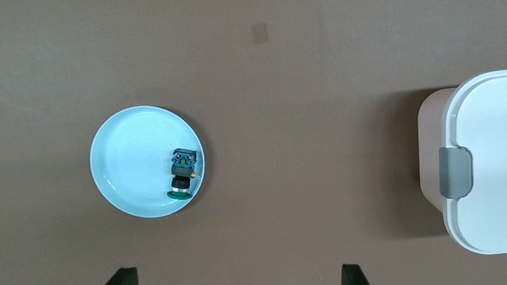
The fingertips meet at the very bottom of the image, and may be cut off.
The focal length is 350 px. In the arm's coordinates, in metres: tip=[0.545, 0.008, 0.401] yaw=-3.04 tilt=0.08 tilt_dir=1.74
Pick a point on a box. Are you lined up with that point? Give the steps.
Box: at (500, 163)
Spot straight below the gripper: (256, 137)
Offset right in the image ~ 0.310 m
Offset up in the image ~ -0.018 m
Image right, in the arm's axes = (cos(yaw), sin(yaw)) = (cos(-3.04), sin(-3.04)) = (-0.995, -0.101)
Image up, in the arm's axes = (-sin(yaw), cos(yaw)) = (0.101, -0.995)
Move = offset right * image right + offset up * image up = 0.310 * (-0.995, -0.101) + (-0.018) * (0.101, -0.995) = (-0.310, -0.013) m
Target = tip + move = (0.545, 0.008) + (-0.310, -0.013) = (0.235, -0.005) m
Length of the move = sqrt((-0.310)**2 + (-0.013)**2) = 0.310 m
Lined up (within 0.02 m)? 0.310 >= 0.02, so no
